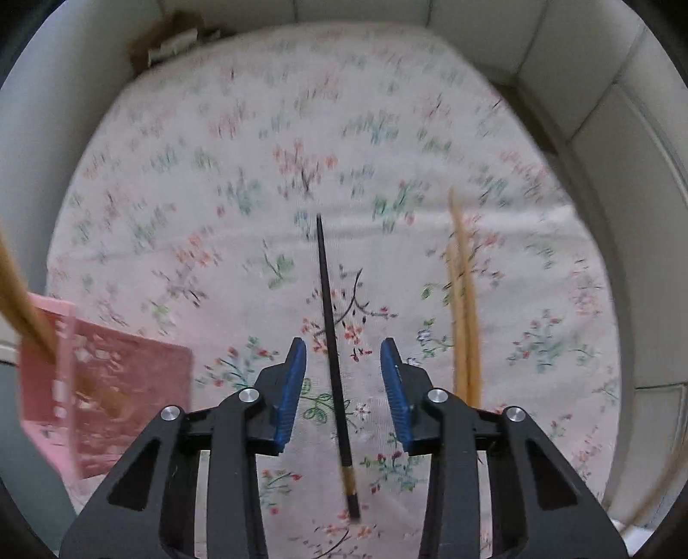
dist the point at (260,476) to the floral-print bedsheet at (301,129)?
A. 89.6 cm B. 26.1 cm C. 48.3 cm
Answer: B.
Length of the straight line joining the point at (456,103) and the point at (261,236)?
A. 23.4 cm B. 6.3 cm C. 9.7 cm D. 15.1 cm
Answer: A.
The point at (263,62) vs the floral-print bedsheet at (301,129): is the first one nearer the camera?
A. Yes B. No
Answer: B.
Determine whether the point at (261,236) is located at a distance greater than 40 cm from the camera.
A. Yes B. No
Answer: B.
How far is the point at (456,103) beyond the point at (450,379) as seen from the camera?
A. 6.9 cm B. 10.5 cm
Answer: A.
